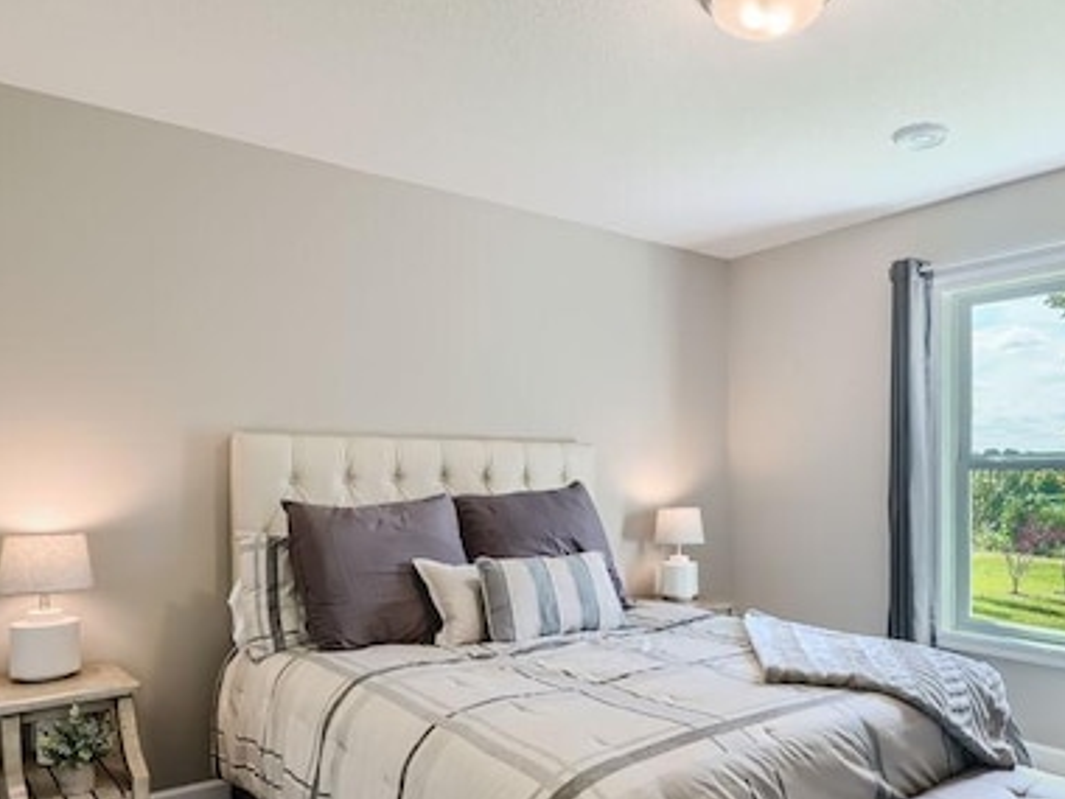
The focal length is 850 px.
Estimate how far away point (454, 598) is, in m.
2.801
